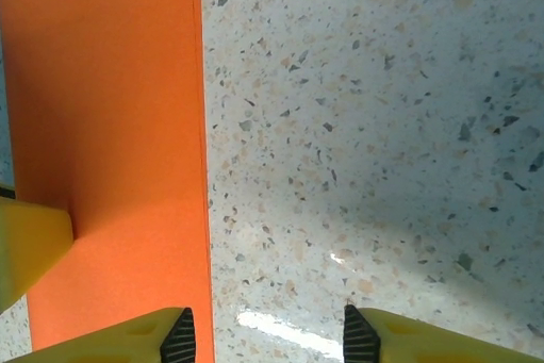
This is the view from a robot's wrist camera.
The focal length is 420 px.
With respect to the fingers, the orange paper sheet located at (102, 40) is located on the left.
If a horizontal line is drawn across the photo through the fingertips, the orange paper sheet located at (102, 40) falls above it.
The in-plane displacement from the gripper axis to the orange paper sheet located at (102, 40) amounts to 62 millimeters to the left and 48 millimeters up.
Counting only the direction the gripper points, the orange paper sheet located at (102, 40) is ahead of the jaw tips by 94 millimeters.
